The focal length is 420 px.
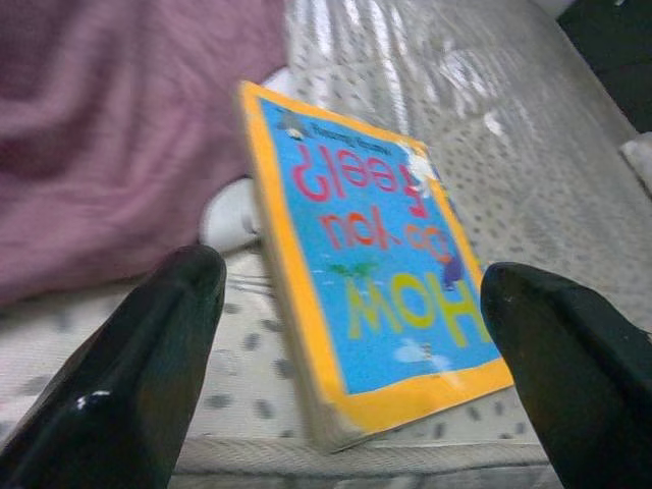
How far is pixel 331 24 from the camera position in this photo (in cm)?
36.8

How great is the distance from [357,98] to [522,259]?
184mm

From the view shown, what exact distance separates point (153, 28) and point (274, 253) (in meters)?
0.11

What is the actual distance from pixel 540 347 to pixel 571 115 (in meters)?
0.83

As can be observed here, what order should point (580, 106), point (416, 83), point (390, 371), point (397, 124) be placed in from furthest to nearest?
1. point (580, 106)
2. point (416, 83)
3. point (397, 124)
4. point (390, 371)

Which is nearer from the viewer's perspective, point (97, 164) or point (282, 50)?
point (97, 164)

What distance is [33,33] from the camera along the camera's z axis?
0.370ft

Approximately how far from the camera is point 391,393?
0.560ft

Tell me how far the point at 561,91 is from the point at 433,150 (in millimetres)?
654

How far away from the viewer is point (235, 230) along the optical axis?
0.564ft

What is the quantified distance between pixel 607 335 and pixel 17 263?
0.461 ft

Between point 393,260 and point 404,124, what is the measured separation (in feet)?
0.54

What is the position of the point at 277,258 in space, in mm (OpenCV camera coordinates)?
(-22, 7, 173)

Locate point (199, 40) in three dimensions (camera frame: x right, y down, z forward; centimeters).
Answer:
(-6.7, -10.5, 21.2)

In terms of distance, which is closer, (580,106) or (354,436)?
(354,436)

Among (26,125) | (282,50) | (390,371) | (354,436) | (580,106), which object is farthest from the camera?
(580,106)

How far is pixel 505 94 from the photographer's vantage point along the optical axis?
1.873 ft

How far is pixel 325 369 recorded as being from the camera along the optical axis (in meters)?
0.16

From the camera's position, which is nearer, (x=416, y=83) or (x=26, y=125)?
(x=26, y=125)

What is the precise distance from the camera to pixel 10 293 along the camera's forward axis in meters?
0.11

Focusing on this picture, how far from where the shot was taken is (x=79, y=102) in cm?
12.9

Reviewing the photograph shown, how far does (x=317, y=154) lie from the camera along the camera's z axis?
22.9 centimetres

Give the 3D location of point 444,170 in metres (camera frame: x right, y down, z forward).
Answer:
(0.095, -0.059, 0.338)
